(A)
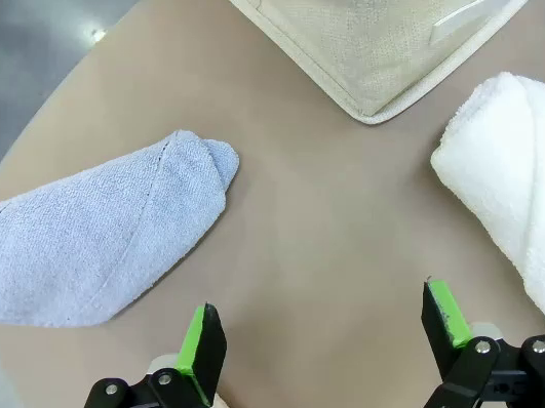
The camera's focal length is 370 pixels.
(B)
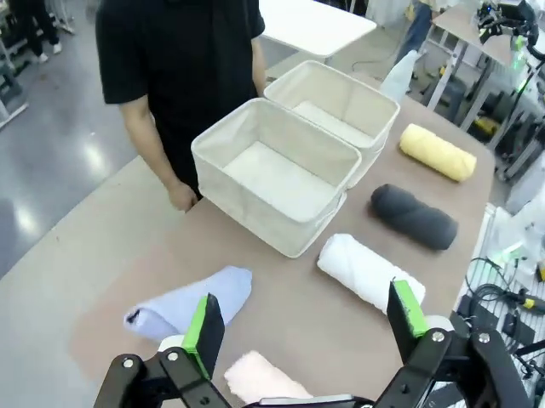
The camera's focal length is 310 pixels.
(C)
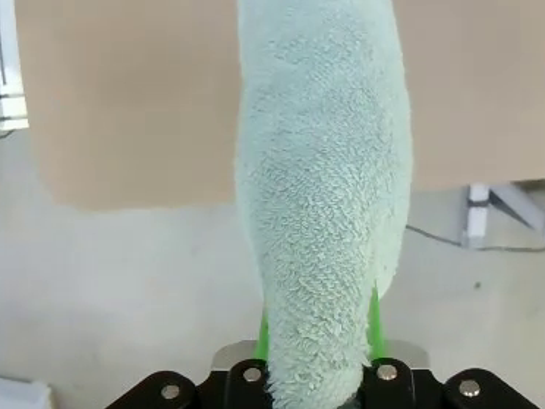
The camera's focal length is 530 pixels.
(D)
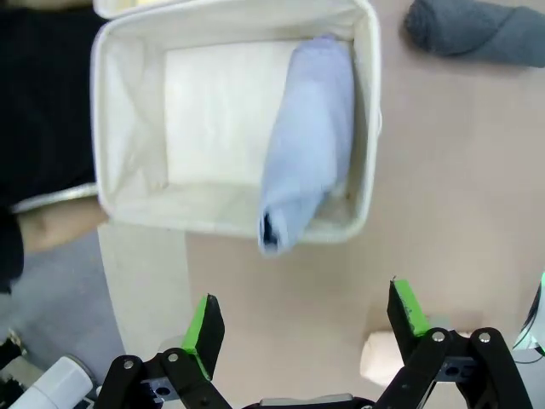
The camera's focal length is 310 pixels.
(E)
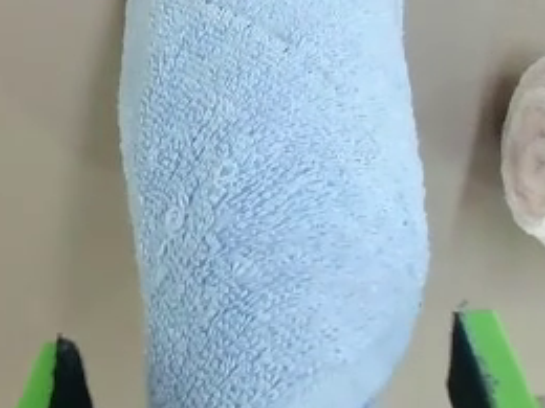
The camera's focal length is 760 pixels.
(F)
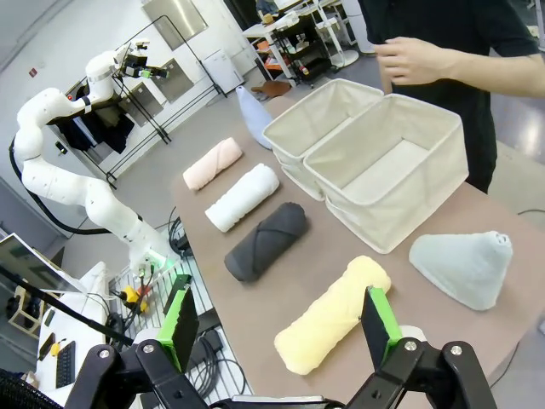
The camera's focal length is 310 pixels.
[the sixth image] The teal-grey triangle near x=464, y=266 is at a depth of 14 inches.
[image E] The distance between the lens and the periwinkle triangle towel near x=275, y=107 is 5 inches.
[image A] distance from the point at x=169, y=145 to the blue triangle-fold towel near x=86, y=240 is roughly 3 inches
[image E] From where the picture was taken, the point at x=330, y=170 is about 5 inches away.
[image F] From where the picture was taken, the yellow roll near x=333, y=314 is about 18 inches away.
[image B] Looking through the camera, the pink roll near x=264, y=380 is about 17 inches away.
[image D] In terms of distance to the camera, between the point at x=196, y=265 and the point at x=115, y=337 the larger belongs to the point at x=115, y=337.
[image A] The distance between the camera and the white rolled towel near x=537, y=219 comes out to 6 inches.
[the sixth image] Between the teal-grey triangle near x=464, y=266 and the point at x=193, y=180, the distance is 34 inches.
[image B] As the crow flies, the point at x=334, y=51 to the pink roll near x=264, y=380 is 45 inches.
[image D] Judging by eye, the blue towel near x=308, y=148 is 10 inches from the camera.
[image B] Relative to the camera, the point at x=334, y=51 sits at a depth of 43 inches.
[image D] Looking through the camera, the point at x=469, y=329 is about 16 inches away.
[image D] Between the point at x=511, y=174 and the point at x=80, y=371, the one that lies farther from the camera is the point at x=80, y=371.
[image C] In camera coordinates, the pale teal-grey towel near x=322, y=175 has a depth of 5 inches.
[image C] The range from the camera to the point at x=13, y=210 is 59 inches.
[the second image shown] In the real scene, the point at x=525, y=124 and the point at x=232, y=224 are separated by 108 inches, point to point.
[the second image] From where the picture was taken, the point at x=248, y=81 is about 30 inches away.
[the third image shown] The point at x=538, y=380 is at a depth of 71 inches.
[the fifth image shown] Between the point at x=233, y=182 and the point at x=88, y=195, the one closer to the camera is the point at x=233, y=182.
